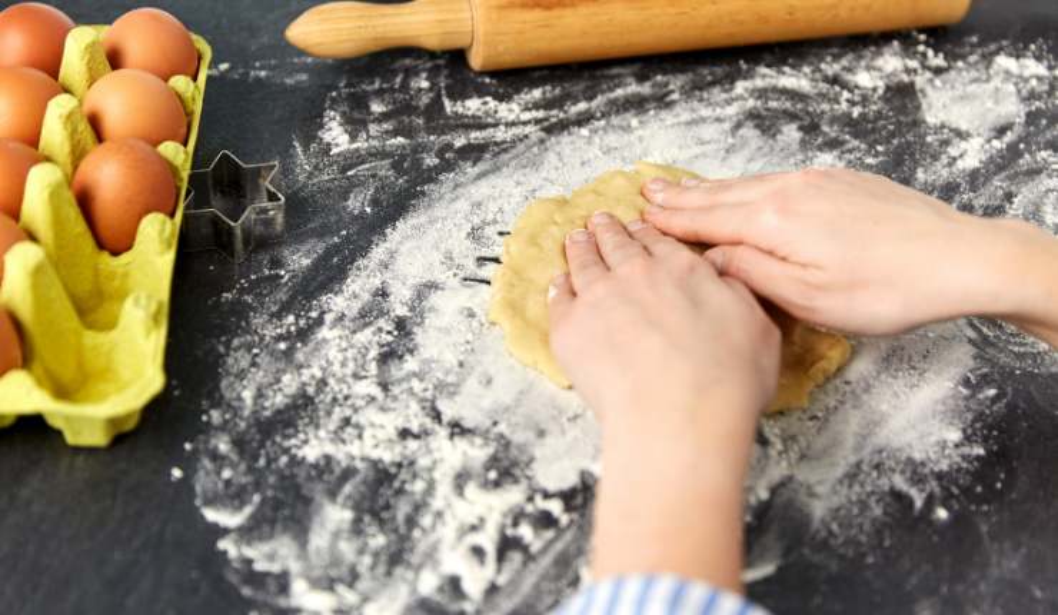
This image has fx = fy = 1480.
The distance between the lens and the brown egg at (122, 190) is 71 centimeters.
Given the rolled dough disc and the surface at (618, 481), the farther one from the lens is the rolled dough disc.
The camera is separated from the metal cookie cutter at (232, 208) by 81 centimeters.
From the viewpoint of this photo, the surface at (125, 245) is 73 centimeters away.
